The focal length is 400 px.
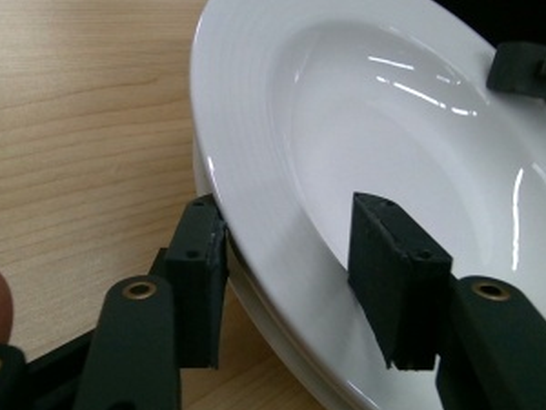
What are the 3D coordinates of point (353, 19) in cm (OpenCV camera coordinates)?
(3.8, -8.8, 18.9)

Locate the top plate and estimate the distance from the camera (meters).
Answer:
(415, 141), 0.205 meters

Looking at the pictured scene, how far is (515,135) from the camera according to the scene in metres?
0.209

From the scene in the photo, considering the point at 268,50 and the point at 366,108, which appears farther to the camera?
the point at 366,108

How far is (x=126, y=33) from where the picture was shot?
0.211 meters

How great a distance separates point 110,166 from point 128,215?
0.024 metres

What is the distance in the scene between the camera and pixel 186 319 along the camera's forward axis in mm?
74

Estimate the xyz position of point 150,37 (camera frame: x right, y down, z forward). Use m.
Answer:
(-0.069, -0.094, 0.218)

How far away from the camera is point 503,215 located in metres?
0.205

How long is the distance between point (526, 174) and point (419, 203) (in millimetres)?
66

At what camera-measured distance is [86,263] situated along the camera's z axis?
132mm

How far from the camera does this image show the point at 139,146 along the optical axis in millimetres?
170

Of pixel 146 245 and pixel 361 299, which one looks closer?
pixel 361 299

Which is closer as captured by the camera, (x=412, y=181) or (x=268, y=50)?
(x=268, y=50)

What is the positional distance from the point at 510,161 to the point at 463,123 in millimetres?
31

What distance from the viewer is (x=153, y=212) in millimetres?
155

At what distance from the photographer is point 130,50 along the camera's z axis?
0.670 feet

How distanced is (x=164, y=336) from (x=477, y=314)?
49 mm
